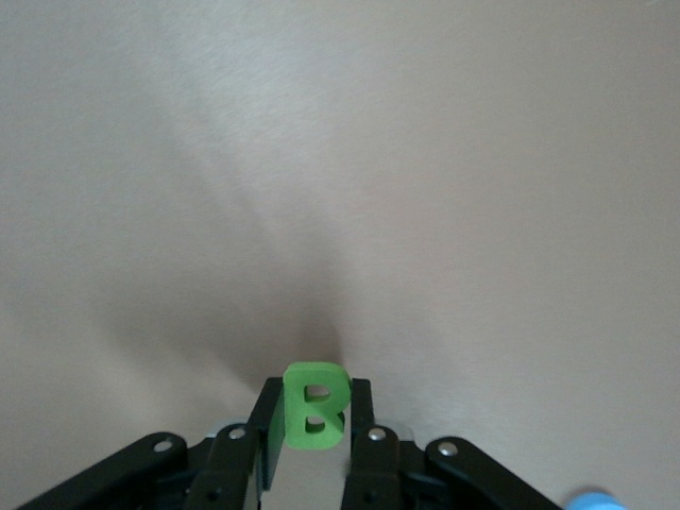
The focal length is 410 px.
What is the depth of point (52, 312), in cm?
15.8
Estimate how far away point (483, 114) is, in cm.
17.0
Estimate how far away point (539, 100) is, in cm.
17.2
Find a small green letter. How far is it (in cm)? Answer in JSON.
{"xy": [308, 420], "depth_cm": 16.2}
